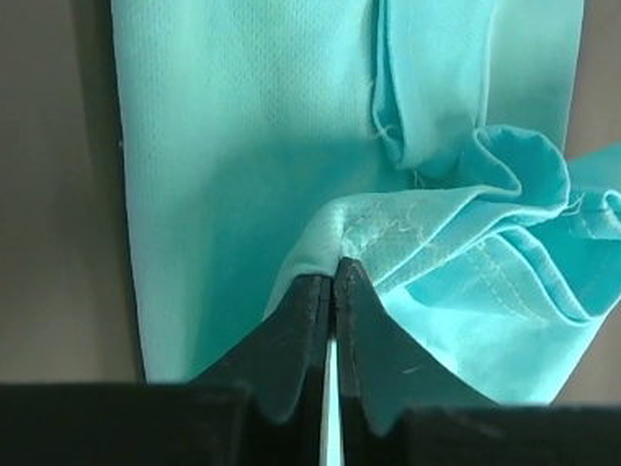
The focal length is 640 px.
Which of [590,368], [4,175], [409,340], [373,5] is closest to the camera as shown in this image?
[409,340]

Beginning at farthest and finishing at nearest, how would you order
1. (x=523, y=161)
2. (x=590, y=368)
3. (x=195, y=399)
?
(x=590, y=368), (x=523, y=161), (x=195, y=399)

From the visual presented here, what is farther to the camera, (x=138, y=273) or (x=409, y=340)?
(x=138, y=273)

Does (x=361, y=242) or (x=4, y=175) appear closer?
(x=4, y=175)

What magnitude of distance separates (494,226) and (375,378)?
0.096 m

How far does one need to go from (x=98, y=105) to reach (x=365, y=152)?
0.078m

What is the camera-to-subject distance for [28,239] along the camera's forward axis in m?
0.136

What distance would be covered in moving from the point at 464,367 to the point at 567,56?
0.150 metres

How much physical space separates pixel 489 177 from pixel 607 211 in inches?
1.85

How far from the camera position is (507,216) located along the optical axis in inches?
6.48

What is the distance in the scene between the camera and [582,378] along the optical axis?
0.450 meters

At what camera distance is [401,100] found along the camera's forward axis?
18.1 cm

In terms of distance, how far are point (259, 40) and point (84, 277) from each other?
2.69 inches

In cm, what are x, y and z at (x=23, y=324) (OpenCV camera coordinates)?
(-6.2, 2.0, 14.1)

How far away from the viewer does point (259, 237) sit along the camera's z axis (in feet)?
0.551

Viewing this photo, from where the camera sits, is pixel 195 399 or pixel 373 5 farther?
pixel 373 5

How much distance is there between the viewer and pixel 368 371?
0.274 feet

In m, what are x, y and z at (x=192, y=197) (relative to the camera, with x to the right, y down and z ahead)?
(-0.028, -0.009, 0.149)

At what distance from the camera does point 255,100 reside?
155 mm

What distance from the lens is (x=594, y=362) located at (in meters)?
0.458

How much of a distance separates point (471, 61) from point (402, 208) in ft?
0.233

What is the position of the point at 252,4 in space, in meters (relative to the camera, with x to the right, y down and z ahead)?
(-0.013, -0.053, 0.145)

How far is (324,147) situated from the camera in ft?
0.569
